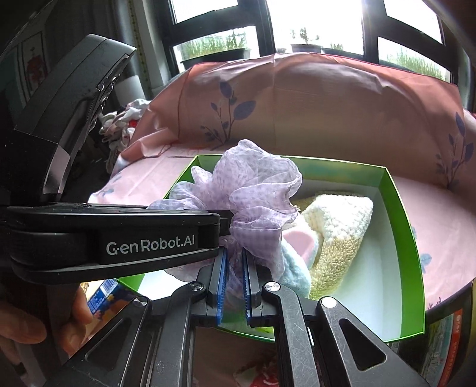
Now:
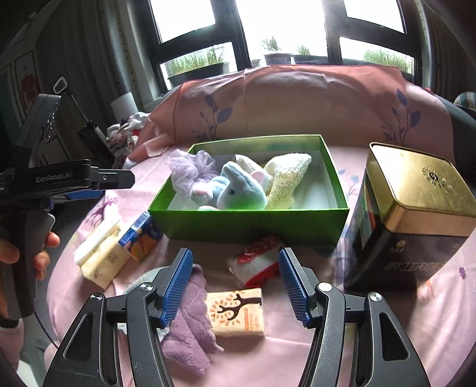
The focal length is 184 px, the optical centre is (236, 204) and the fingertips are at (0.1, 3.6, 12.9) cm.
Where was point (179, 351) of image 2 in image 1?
out of view
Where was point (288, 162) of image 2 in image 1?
[345, 215]
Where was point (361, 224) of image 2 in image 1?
[433, 346]
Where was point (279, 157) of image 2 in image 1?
[328, 197]
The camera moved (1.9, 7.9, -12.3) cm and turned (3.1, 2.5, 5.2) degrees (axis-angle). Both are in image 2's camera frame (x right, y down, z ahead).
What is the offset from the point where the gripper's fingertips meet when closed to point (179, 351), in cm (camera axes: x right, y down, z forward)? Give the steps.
Same point in image 1: out of view, so can't triangulate
Estimated depth: about 13.1 cm
Right of the camera: about -5.6 cm
Down from the camera: about 14.5 cm
From the fingertips = (right, down, depth) - fingertips = (-5.6, 14.5, 13.1) - (0.1, 3.6, 12.9) = (-5.7, 10.9, 0.2) cm
Would the fingertips close on that exact spot? no
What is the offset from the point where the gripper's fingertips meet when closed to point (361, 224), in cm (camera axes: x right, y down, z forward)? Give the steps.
Same point in image 1: (433, 346)
Lens distortion: too large to triangulate
Estimated depth: about 15.6 cm
Right of the camera: about 12.8 cm
Down from the camera: about 2.1 cm
From the fingertips = (right, down, depth) - fingertips = (12.8, 2.1, 15.6) - (0.1, 3.6, 12.9) = (12.7, -1.5, 2.7) cm
Would the fingertips close on that exact spot? no
